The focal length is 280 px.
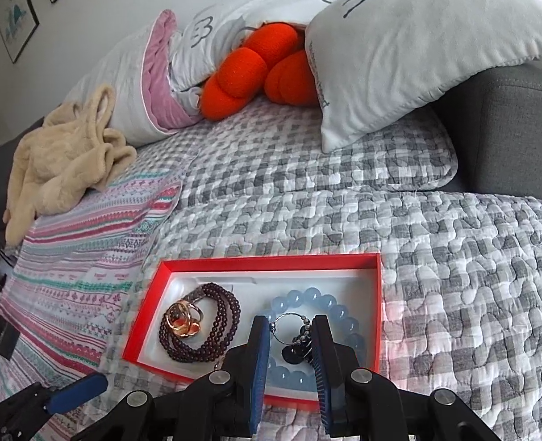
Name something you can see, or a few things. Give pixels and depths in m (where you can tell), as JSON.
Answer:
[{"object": "thin silver ring", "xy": [289, 321]}, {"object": "red box", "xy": [146, 310], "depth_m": 0.201}, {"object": "light blue bead bracelet", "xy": [336, 306]}, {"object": "white deer pillow", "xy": [412, 42], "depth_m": 0.235}, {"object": "dark red bead bracelet", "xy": [220, 310]}]

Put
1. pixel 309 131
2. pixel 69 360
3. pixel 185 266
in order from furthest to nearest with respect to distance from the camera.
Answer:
1. pixel 309 131
2. pixel 69 360
3. pixel 185 266

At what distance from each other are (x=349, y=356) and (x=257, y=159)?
1.305 feet

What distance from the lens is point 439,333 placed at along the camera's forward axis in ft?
0.518

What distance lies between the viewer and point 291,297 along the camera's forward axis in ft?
0.574

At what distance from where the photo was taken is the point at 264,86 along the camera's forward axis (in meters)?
0.628

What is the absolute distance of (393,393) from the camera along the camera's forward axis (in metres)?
0.057

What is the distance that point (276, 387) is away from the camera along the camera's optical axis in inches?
5.35

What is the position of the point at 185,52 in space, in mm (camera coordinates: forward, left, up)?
(733, 281, 545)

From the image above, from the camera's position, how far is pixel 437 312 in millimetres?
168

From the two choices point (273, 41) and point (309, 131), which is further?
point (273, 41)

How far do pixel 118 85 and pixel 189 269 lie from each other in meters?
0.879

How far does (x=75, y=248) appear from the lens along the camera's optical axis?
0.601m

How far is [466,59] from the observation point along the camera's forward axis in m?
0.200

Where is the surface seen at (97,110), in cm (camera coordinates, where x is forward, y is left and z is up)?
(72.9, 57.8, 38.2)

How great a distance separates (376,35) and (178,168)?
1.426ft

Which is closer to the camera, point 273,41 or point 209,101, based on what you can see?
point 273,41

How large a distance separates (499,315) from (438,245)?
85 mm
